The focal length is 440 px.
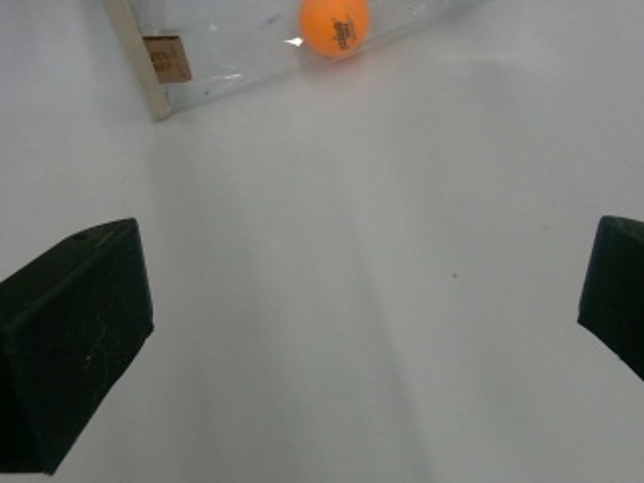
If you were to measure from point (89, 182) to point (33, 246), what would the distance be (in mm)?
48

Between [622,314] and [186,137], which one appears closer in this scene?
[622,314]

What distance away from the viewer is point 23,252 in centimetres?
25.3

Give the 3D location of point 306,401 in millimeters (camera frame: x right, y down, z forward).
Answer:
(-8, 85, 232)

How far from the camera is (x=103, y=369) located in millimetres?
74

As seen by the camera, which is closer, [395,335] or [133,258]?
[133,258]

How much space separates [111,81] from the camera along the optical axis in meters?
0.272

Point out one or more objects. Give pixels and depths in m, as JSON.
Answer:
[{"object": "ball", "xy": [335, 25], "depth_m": 0.246}]

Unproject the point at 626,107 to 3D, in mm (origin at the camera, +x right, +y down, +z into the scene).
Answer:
(183, -80, 256)

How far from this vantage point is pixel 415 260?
244 mm

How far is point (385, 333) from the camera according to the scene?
0.237 metres

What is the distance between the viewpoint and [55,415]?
0.207 feet

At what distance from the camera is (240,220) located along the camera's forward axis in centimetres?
25.2

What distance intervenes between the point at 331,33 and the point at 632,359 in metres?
0.229

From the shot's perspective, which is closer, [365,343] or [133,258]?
[133,258]

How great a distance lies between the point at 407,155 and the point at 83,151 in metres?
0.193

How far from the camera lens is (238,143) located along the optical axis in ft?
0.857

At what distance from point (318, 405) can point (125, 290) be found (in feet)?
0.565
